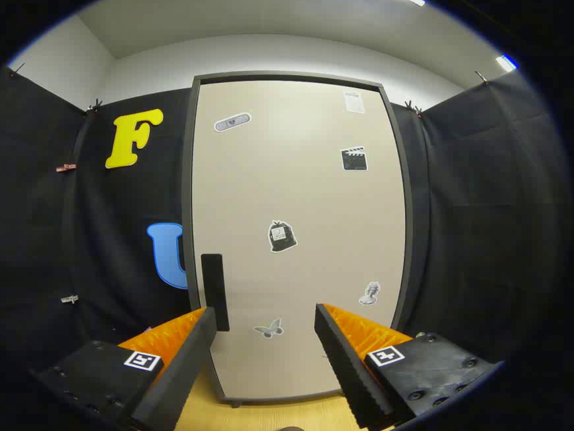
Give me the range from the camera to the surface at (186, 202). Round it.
29cm, roughly.

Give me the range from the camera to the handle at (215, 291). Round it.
29cm, roughly.

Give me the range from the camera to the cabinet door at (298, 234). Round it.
31cm, roughly.

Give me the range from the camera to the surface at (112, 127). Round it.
68cm, roughly.

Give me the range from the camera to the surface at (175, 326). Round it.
11cm, roughly.

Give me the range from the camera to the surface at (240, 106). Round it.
31cm, roughly.

